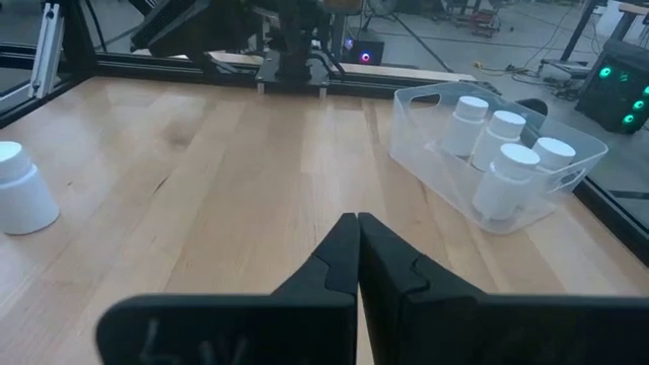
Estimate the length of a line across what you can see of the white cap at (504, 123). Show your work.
Actual size: about 3.5 cm
Edges: (491, 119), (521, 129)
Size in the image = sqrt((521 - 491)^2 + (129 - 119)^2) = 32 px
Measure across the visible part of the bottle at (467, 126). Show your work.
Actual size: about 3.8 cm
Edges: (450, 120), (480, 131)
Size in the image = sqrt((480 - 450)^2 + (131 - 120)^2) = 32 px
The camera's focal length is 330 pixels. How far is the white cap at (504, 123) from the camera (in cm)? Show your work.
Distance = focal length * actual size / size in the image = 330 * 3.5 / 32 = 36.1 cm
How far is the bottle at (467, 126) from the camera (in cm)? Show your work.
Distance = focal length * actual size / size in the image = 330 * 3.8 / 32 = 39.2 cm
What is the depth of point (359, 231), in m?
0.094
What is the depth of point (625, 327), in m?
0.036
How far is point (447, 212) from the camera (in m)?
0.355
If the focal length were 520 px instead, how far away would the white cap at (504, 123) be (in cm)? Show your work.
Distance = focal length * actual size / size in the image = 520 * 3.5 / 32 = 56.9 cm
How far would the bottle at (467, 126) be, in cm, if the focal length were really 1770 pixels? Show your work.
Distance = focal length * actual size / size in the image = 1770 * 3.8 / 32 = 210.2 cm
